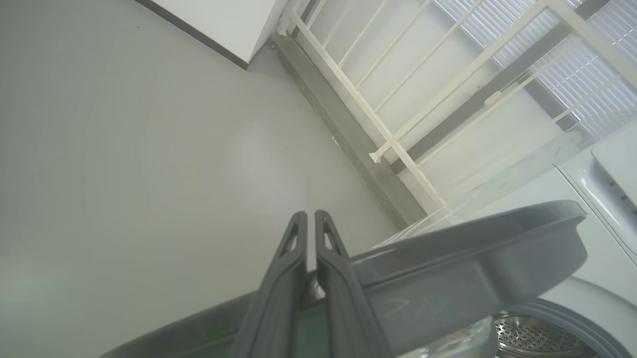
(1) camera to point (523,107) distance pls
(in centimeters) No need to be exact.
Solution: about 109 cm
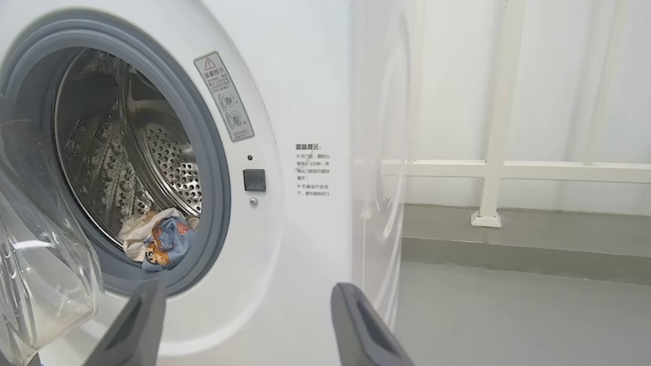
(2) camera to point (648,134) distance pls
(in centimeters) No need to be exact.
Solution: about 129 cm
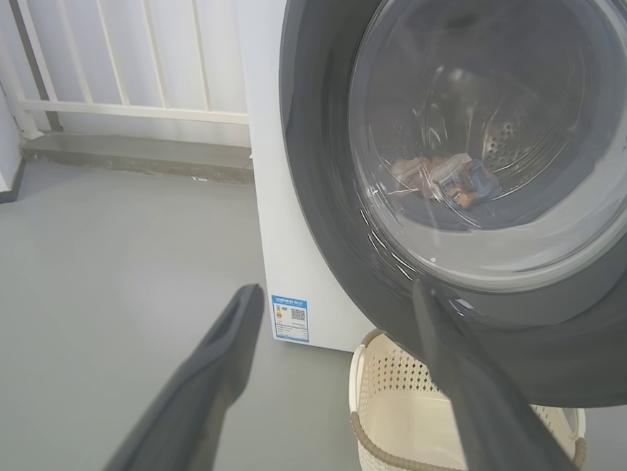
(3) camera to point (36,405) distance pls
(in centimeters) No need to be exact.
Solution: about 57 cm
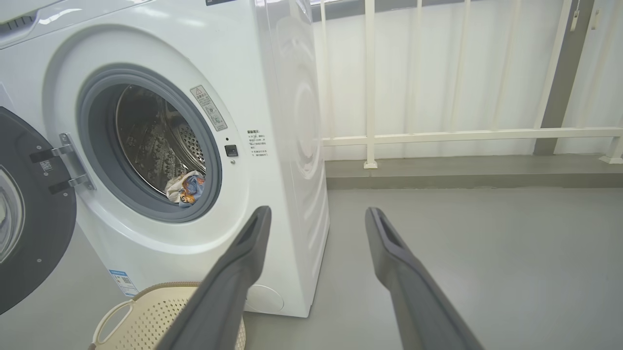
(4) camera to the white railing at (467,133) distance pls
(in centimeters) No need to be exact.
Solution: about 125 cm
